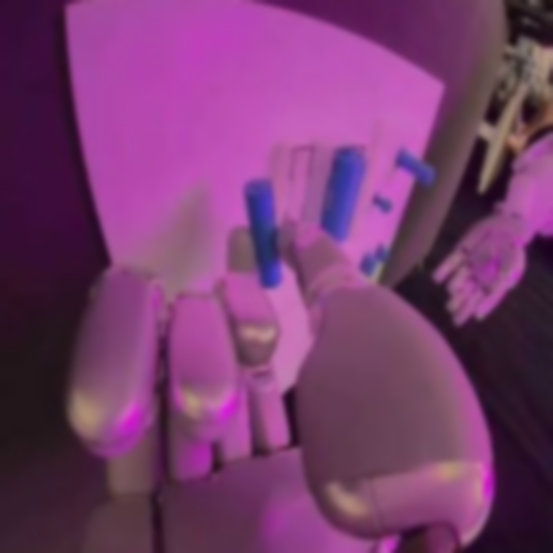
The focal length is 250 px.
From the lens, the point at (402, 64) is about 19.4 cm away.
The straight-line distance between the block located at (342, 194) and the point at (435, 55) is 21.4 cm.
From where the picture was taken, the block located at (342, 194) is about 18.3 cm away.
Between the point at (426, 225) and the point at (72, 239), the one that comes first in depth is the point at (72, 239).
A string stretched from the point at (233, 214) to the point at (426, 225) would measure 53.9 cm.
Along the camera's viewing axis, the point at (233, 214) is 16.2 cm out.
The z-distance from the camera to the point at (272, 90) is 13.6 cm.
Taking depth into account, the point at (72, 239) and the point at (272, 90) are 12.6 cm apart.
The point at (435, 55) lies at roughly 22.1 cm from the camera.
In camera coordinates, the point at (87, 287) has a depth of 11.7 cm.
